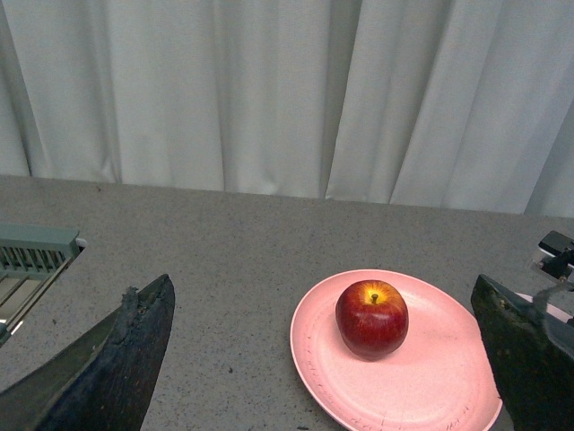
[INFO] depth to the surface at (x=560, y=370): 2.8 in
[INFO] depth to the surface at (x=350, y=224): 25.4 in
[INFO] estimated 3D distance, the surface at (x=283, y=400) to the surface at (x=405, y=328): 5.7 in
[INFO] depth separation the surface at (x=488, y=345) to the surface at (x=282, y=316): 14.4 in
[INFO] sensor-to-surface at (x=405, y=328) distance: 14.6 in
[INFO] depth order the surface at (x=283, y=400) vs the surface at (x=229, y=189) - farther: the surface at (x=229, y=189)
